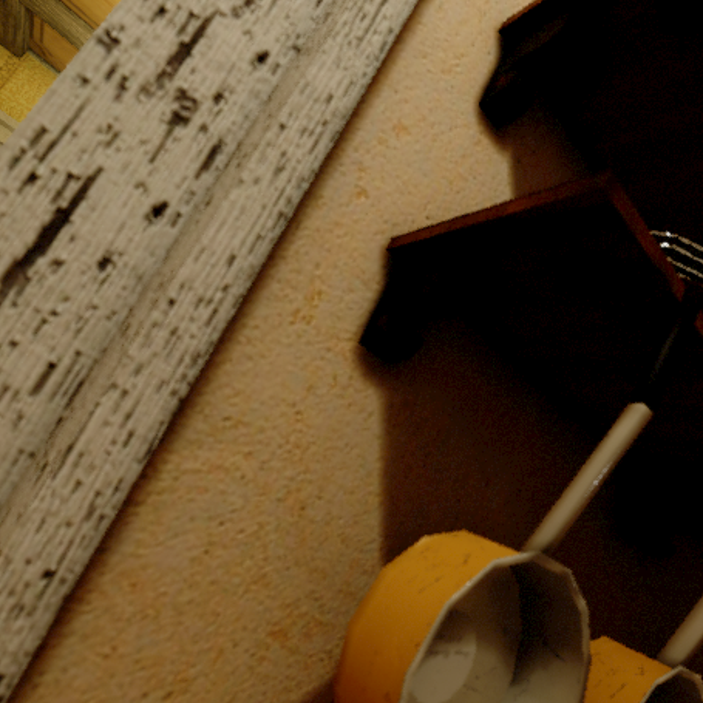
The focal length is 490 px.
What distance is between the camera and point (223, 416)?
1.67 feet

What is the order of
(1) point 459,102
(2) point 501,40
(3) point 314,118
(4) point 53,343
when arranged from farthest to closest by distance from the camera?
1. (2) point 501,40
2. (1) point 459,102
3. (3) point 314,118
4. (4) point 53,343

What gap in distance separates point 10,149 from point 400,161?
41cm

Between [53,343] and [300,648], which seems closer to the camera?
[53,343]

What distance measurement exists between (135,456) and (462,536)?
1.00 feet

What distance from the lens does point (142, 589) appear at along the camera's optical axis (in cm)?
47

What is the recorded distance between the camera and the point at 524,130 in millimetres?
769

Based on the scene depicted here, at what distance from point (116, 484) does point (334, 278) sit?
12.4 inches

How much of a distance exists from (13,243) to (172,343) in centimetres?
14

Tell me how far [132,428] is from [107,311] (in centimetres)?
11

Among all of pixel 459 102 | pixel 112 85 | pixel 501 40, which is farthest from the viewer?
pixel 501 40

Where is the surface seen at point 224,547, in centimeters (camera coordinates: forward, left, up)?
(51, 13, -20)

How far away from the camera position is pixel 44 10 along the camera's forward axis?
3.38 metres

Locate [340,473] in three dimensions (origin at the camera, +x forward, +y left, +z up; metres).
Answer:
(0.59, 0.01, -0.15)

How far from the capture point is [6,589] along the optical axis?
36 cm

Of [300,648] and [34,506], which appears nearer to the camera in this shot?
[34,506]

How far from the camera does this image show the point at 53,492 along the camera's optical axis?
38 cm

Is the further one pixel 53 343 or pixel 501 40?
pixel 501 40

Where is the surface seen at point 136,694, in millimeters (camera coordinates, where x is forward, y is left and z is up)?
(461, 204, -327)

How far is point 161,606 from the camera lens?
0.47m

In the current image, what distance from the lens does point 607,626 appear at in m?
0.91

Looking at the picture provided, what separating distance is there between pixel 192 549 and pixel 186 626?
8cm

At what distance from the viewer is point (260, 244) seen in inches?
18.5
